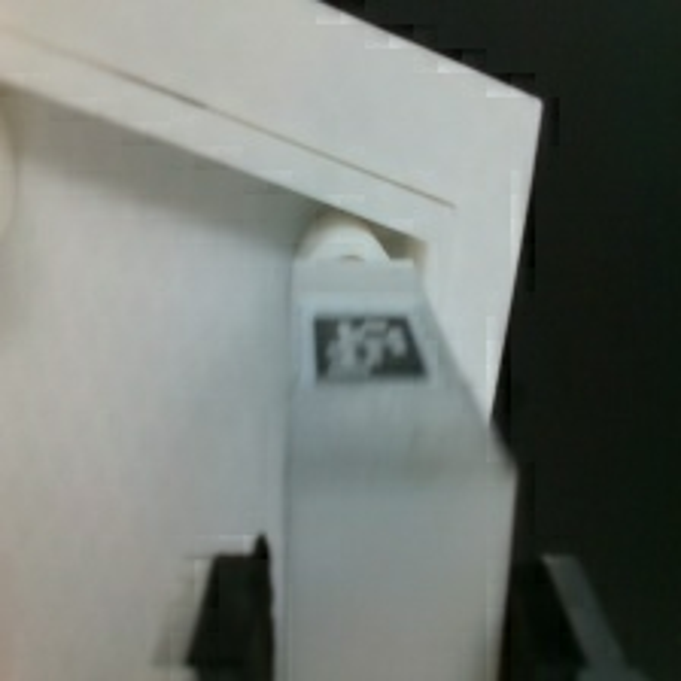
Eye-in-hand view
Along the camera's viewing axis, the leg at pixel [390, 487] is 6.4 cm out.
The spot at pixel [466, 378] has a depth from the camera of 14.0 cm.
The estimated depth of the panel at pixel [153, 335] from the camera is 15.5 cm.
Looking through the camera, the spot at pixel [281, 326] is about 15.9 cm away.
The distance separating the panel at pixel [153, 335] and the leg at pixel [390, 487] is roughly 11.4 cm.
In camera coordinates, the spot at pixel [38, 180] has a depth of 14.4 cm.
